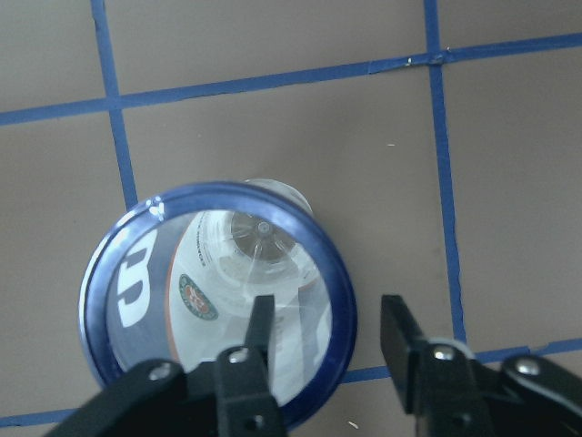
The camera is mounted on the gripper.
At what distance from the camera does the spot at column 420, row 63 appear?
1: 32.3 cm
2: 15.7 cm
1

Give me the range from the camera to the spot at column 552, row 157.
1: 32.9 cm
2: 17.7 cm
1

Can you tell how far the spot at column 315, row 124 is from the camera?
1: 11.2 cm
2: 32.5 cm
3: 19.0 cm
2

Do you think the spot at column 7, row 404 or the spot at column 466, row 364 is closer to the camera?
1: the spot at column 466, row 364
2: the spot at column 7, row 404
1

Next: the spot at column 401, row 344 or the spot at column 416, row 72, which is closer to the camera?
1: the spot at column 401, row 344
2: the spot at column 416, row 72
1

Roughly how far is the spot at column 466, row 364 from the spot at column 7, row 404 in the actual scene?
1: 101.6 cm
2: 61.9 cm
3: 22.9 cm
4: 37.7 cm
4

